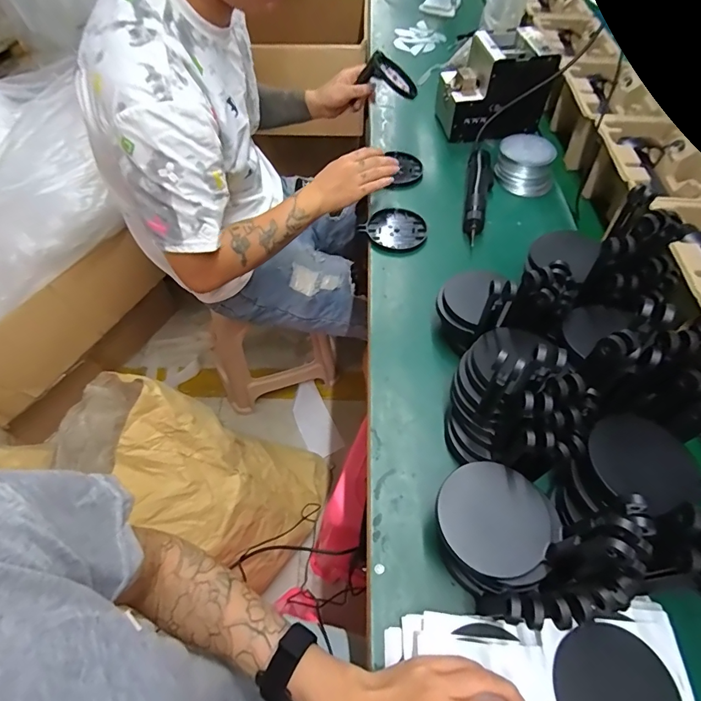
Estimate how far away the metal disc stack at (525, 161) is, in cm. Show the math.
Edge pixels: (524, 133), (525, 198)
Real size across the line of sight ≈ 12.0 cm
Size in pixels = √((525 - 524)² + (198 - 133)²) = 65 px
Focal length ≈ 410 px
Distance = focal length · real size / size in pixels = 410 · 12.0 / 65 = 75.7 cm
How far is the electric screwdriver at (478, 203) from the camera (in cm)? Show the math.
Edge pixels: (479, 148), (472, 246)
Real size across the line of sight ≈ 17.4 cm
Size in pixels = √((479 - 472)² + (246 - 148)²) = 98 px
Distance = focal length · real size / size in pixels = 410 · 17.4 / 98 = 72.8 cm
